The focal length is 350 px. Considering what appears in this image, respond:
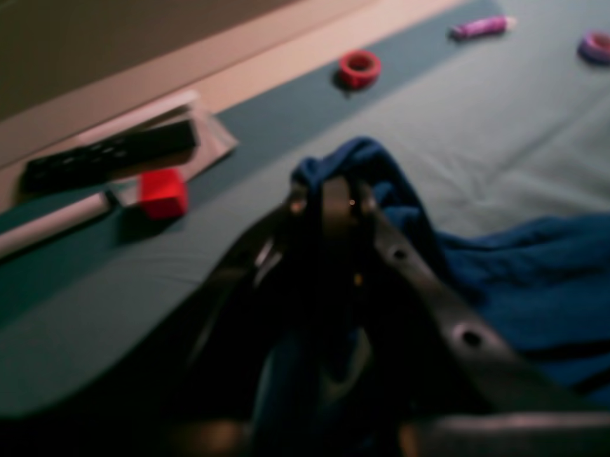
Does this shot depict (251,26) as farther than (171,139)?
Yes

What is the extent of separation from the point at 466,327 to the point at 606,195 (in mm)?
357

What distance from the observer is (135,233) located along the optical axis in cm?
29.9

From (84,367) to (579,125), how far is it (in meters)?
0.502

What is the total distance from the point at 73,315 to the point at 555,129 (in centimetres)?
47.3

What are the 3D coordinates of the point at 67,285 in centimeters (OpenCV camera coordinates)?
(-18.4, 4.4, 28.0)

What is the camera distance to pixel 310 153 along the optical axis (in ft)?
1.092

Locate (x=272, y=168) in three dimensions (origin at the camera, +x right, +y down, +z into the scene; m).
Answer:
(-0.030, -0.056, 0.326)

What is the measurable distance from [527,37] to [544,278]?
1.103ft

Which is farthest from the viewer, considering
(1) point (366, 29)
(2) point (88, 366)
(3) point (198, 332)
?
(1) point (366, 29)

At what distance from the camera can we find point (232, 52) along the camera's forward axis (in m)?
0.417

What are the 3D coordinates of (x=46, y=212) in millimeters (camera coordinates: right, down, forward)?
(-224, -13, 315)

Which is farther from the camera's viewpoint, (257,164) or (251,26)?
(251,26)

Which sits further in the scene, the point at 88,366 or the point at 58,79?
the point at 58,79

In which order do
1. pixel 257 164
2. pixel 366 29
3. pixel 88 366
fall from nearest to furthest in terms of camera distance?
1. pixel 88 366
2. pixel 257 164
3. pixel 366 29

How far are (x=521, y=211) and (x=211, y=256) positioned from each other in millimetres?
274

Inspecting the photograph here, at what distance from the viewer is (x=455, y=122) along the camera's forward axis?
13.77 inches

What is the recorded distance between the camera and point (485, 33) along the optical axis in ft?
1.387

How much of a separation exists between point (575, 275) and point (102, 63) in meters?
0.511

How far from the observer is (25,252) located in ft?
0.978

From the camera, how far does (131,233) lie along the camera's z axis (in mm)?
299

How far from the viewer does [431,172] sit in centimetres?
32.0

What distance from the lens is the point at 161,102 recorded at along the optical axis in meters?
0.370
